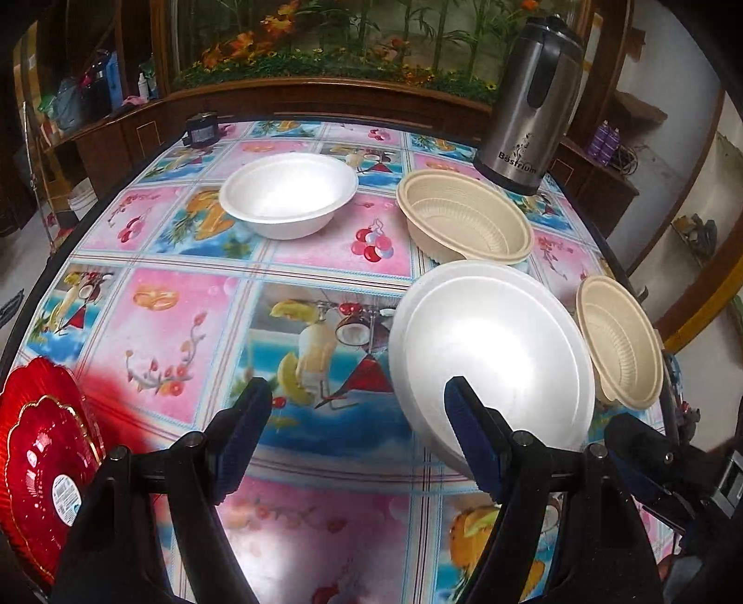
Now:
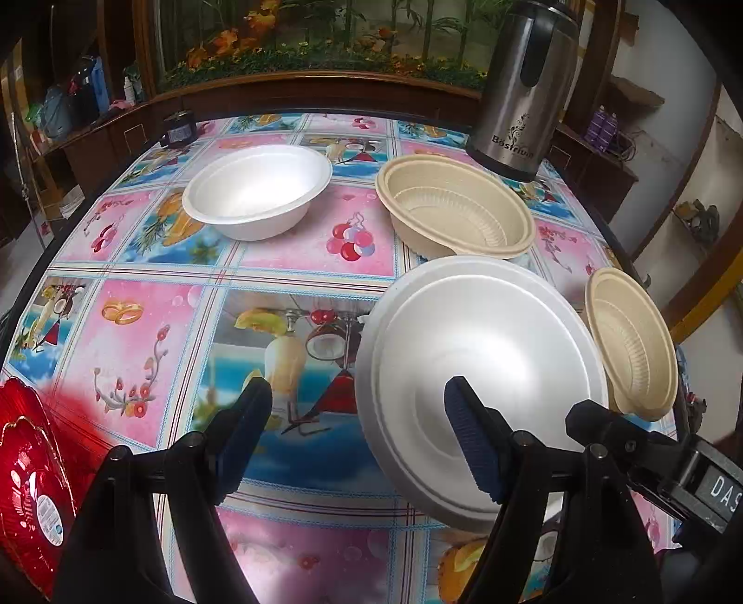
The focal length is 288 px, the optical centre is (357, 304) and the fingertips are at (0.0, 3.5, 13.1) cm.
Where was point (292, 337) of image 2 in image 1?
[323, 325]
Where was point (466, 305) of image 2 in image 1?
[474, 304]
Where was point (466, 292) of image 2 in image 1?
[475, 292]
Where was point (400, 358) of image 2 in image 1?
[417, 348]
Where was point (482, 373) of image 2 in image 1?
[487, 366]
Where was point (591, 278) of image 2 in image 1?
[582, 283]
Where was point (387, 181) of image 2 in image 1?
[407, 192]
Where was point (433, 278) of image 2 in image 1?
[446, 278]
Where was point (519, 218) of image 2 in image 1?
[521, 229]
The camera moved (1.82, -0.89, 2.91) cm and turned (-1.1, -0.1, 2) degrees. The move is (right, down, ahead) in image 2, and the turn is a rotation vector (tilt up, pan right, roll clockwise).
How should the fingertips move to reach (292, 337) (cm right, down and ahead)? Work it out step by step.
Same point in image 1: (323, 325)
Lens distortion: small
Without the rotation = (323, 325) rotated by (1.1, 0.1, -2) degrees = (324, 321)
Disparity in x = 324 − 292 = 32 px
Pixels from centre = 324 − 357 = -33 px
Depth = (focal length × move right − pixels from centre × move ahead) / disparity = (288 × 1.82 − (-33) × 2.91) / 32 = (524.16 − (-96.03)) / 32 = 620.19 / 32 = 19.4 cm
Right of the camera = (x − centre x) × depth / focal length = (292 − 357) × 19.4 / 288 = -4.4 cm
Down from the camera = (y − centre y) × depth / focal length = (337 − 304) × 19.4 / 288 = 2.2 cm
Offset = (right, down, depth) − fingertips = (-4.4, 2.2, 19.4) − (0.0, 3.5, 13.1) = (-4.4, -1.3, 6.3) cm
Between the fingers? no
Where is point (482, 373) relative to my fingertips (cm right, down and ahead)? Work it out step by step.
Same point in image 1: (487, 366)
Lens distortion: too large to triangulate
Depth ≈ 16.5 cm
Right of the camera ≈ 7.9 cm
Down from the camera ≈ 4.3 cm
Offset = (right, down, depth) − fingertips = (7.9, 4.3, 16.5) − (0.0, 3.5, 13.1) = (7.9, 0.8, 3.4) cm
Between the fingers? no
